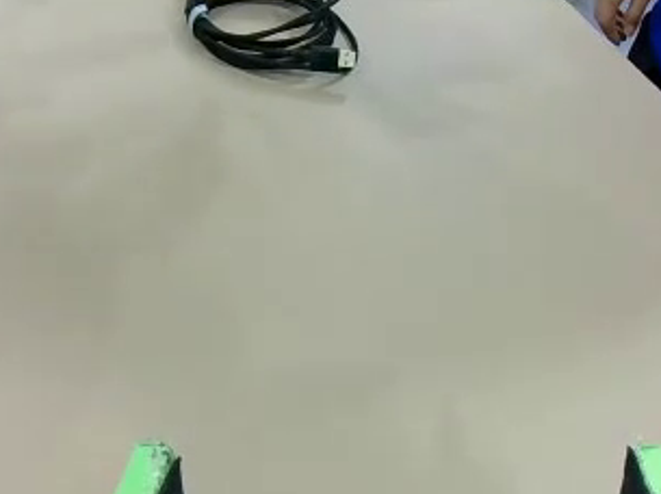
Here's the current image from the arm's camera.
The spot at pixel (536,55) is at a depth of 67.6 cm.
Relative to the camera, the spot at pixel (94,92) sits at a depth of 52.8 cm.
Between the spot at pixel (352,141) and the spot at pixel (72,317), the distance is 23.3 cm.
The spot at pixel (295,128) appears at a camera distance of 53.3 cm.
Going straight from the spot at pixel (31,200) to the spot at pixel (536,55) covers 45.4 cm.
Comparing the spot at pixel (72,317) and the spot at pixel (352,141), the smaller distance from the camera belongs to the spot at pixel (72,317).
